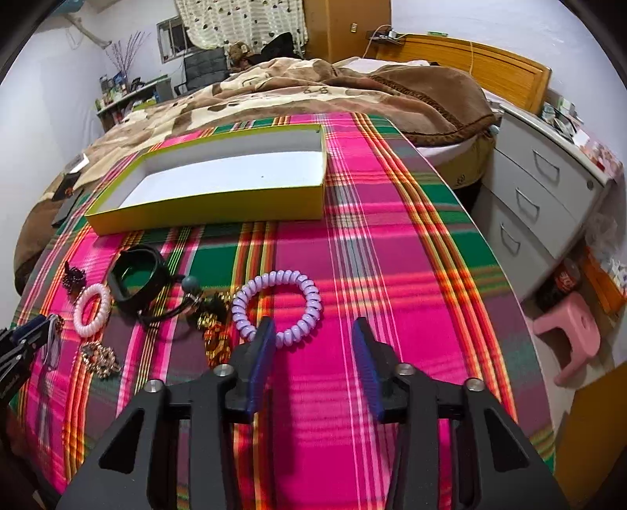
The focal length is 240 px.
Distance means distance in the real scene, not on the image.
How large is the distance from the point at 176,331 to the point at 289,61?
1.536 meters

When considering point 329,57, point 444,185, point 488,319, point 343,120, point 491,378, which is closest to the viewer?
point 491,378

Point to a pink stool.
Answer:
[571,333]

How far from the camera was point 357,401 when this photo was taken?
109 millimetres

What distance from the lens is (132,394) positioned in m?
0.105

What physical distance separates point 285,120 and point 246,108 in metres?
0.386

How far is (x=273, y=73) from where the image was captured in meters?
1.017

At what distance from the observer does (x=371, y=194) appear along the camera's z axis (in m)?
0.217

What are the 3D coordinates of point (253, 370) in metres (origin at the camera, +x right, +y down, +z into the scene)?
(-0.021, 0.038, 0.078)

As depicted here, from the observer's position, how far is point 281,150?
0.937ft

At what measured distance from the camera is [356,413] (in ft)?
0.342

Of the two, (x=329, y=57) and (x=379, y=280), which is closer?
(x=379, y=280)

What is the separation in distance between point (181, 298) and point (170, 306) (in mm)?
11

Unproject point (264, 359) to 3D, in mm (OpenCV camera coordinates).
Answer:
(-19, 39, 91)

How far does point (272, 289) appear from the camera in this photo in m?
0.156

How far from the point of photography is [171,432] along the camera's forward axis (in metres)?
0.054

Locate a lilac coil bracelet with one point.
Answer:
(278, 305)

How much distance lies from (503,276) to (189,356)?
0.769 feet
